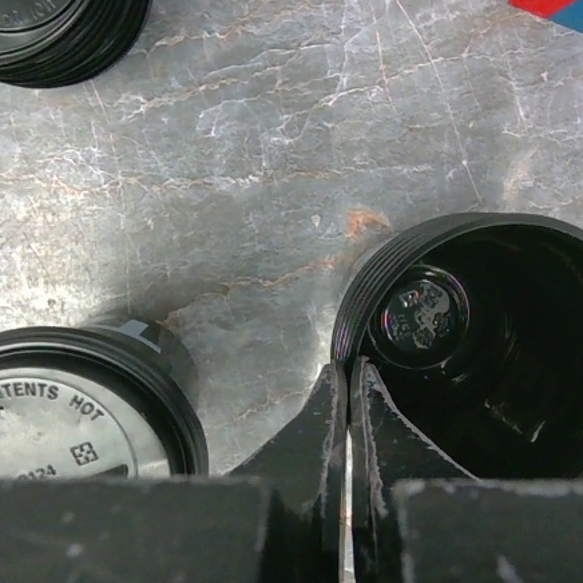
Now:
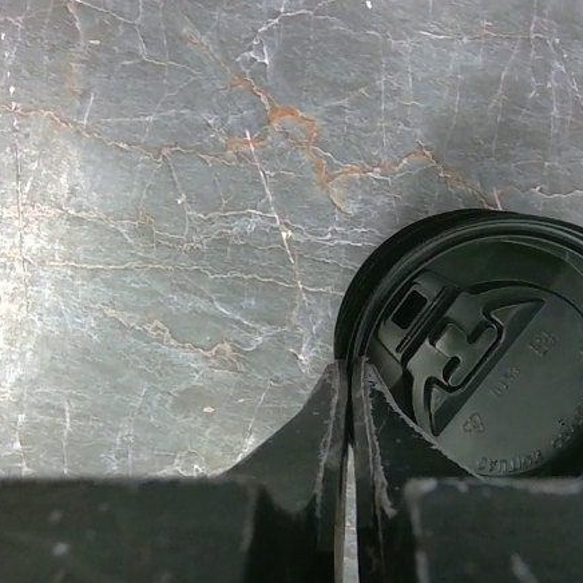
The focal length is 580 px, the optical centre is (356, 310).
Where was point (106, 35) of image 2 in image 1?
out of view
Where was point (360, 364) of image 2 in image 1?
on the gripper
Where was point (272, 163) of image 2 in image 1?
out of view
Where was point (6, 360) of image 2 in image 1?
out of view
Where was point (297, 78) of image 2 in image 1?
out of view
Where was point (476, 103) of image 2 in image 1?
out of view
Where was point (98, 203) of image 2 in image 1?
out of view
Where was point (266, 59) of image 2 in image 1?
out of view
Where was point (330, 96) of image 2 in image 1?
out of view
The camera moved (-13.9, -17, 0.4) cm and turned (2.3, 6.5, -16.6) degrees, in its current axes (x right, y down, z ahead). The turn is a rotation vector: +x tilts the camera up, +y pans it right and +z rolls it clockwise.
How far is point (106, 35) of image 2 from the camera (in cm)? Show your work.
In image 1: out of view, so can't triangulate
Depth ≈ 17.7 cm
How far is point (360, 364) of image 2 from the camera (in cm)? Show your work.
In image 1: it moves with the camera, so can't triangulate
Depth ≈ 14.1 cm
